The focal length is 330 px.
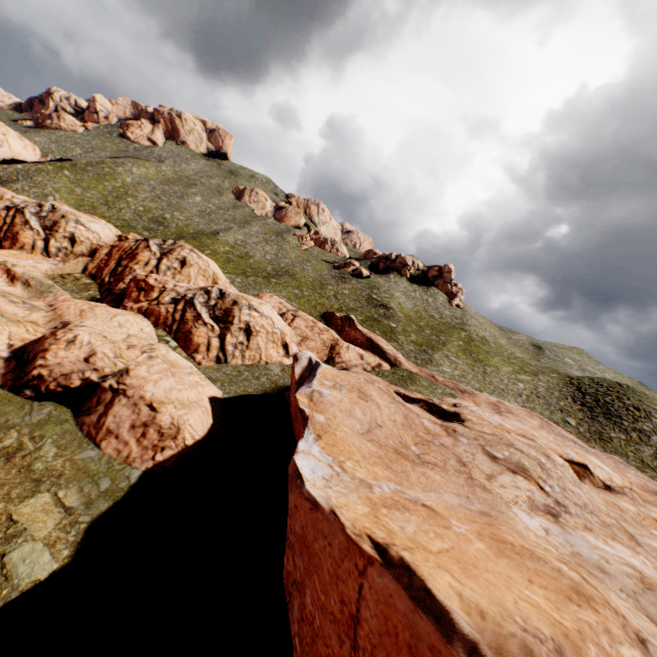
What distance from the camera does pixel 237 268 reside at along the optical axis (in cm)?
6244

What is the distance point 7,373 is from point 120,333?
24.6 feet

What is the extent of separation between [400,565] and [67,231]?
55.2m

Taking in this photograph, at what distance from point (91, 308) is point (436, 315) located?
186 feet

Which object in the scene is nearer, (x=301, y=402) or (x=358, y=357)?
(x=301, y=402)

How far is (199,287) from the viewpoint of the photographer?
36.5 meters

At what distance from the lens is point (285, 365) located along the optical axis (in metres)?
35.5

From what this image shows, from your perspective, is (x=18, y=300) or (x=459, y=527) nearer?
(x=459, y=527)

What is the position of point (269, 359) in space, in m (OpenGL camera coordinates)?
(-6.33, -3.36, -35.25)

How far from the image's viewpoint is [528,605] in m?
7.94

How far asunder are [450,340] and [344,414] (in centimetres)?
4171

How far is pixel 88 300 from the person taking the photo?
1428 inches

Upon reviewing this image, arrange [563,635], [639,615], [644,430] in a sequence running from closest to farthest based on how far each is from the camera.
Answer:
[563,635], [639,615], [644,430]

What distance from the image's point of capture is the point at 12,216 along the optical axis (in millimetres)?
42312

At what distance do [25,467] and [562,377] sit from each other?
207 feet

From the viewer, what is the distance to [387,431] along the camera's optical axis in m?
19.5

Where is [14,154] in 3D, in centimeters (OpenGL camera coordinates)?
(-6367, 3532, -6669)

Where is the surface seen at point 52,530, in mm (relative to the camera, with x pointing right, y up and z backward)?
(-12442, -9105, -14828)

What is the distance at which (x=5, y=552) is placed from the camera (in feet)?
44.6

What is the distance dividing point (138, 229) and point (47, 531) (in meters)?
62.1

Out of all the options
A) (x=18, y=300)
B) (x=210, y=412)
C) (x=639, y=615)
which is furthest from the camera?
(x=18, y=300)

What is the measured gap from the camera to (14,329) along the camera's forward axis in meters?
24.1

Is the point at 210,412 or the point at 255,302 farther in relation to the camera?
the point at 255,302
